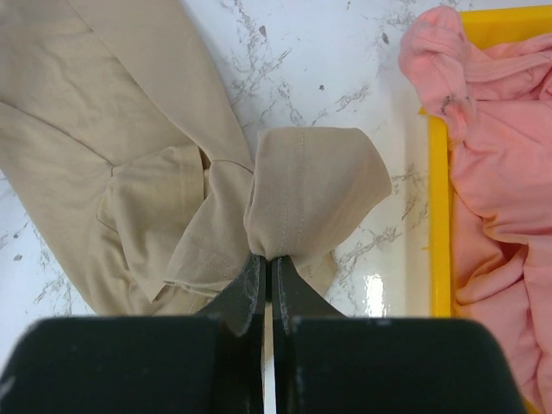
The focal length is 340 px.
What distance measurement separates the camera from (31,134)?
395mm

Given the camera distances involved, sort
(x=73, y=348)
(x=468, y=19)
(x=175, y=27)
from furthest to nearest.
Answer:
(x=175, y=27) > (x=468, y=19) > (x=73, y=348)

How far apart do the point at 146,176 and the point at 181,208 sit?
0.047m

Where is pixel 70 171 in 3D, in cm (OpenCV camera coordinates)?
(-23.1, -4.1, 37.8)

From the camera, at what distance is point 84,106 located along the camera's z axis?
0.388m

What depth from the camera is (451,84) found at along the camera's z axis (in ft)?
0.783

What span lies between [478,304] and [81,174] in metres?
0.405

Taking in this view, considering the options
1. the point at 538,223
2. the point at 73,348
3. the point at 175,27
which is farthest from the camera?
the point at 175,27

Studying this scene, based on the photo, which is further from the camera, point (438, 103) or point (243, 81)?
point (243, 81)

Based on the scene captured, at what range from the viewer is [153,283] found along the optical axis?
27.3cm

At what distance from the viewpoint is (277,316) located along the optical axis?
0.078 meters

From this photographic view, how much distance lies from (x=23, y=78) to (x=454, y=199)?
1.651 ft

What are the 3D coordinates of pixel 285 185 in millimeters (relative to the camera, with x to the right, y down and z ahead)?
(4, -9, 130)

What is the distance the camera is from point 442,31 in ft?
0.778

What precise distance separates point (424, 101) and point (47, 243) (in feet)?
1.312

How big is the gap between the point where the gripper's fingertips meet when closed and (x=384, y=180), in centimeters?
6.2

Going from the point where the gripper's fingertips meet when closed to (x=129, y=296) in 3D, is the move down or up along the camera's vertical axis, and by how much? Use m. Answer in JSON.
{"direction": "down", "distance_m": 0.064}

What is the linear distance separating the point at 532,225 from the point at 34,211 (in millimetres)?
481

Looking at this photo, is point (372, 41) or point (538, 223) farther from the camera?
point (372, 41)

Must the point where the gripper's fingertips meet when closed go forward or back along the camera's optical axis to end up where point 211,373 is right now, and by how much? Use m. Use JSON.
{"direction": "back", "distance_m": 0.116}

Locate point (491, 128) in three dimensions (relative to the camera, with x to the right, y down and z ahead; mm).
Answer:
(182, -66, 280)

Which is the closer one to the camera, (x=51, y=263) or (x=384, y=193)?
(x=384, y=193)

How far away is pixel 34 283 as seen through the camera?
1.194 feet

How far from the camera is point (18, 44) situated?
422mm

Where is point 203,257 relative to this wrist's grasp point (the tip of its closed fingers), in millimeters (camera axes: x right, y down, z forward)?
(-50, 15, 97)

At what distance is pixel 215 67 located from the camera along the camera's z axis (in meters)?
0.352

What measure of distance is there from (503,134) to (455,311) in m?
0.151
